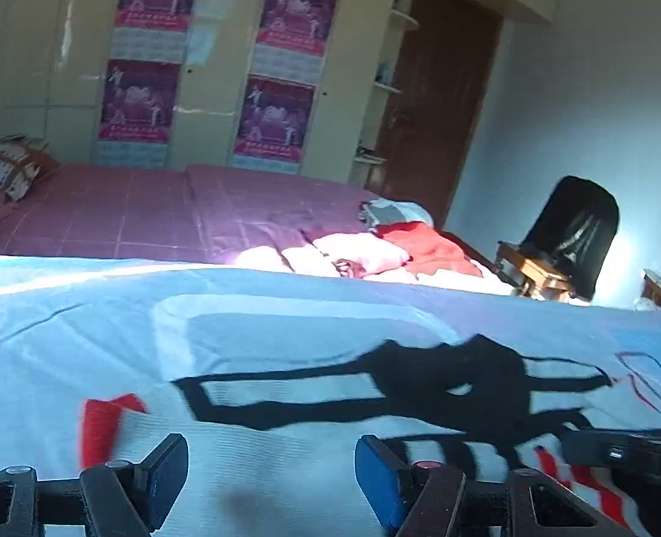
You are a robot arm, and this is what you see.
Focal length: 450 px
Query: Who's farther from the camera here, the surface at (x=542, y=334) or the surface at (x=221, y=79)?
Result: the surface at (x=221, y=79)
Query: Who's farther from the camera here, the surface at (x=181, y=224) or the surface at (x=311, y=35)?
Result: the surface at (x=311, y=35)
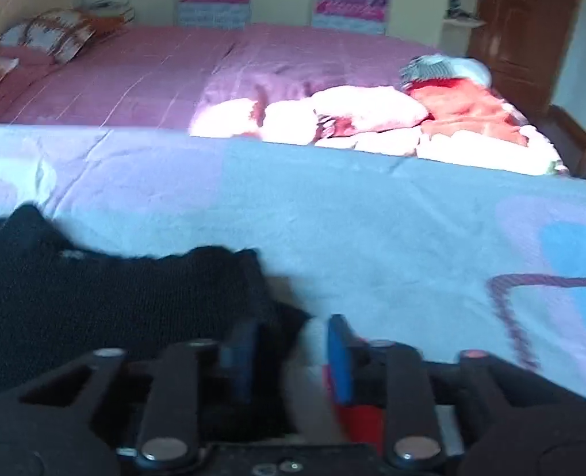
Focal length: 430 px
Query: Who's farther from the camera here, the surface at (x=202, y=143) or the surface at (x=88, y=122)?
Result: the surface at (x=88, y=122)
Query: Who's farther from the camera here, the surface at (x=556, y=89) or the surface at (x=430, y=122)?
Result: the surface at (x=556, y=89)
